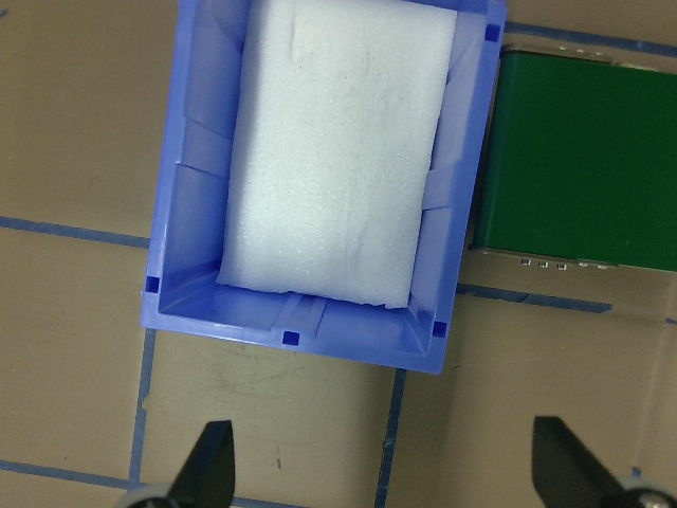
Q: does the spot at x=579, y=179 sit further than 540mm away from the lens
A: Nope.
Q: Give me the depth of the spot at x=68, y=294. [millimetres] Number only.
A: 461
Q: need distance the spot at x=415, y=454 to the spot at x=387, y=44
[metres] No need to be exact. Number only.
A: 0.37
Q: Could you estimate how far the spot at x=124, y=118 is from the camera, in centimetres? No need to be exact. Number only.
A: 45
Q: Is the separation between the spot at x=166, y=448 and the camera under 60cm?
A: Yep.
